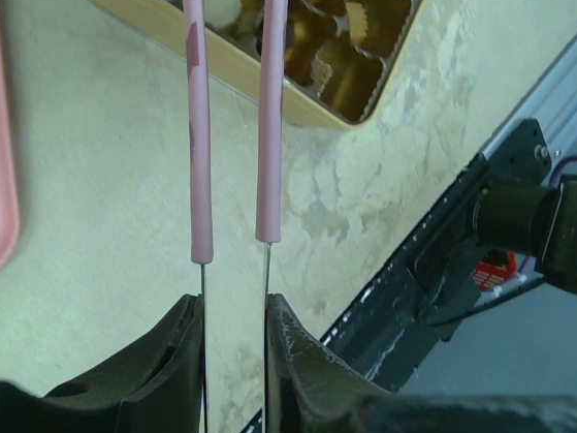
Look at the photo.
Give me the depth of the spot at x=541, y=376. About 579 mm.
So how far away from us is the spot at x=463, y=123 in this picture? About 412 mm.
So which is further, the spot at x=6, y=178 or the spot at x=354, y=135? The spot at x=354, y=135.
Answer this for the image: the spot at x=337, y=282 closer to the camera than the spot at x=454, y=323? Return a boolean. True
How much distance separates the camera from the spot at x=323, y=140? About 331 mm.
Can you measure the spot at x=337, y=282 to the spot at x=463, y=123? About 187 mm.
Please estimate how far the spot at x=454, y=323 lies from the spot at x=323, y=140. About 246 mm.
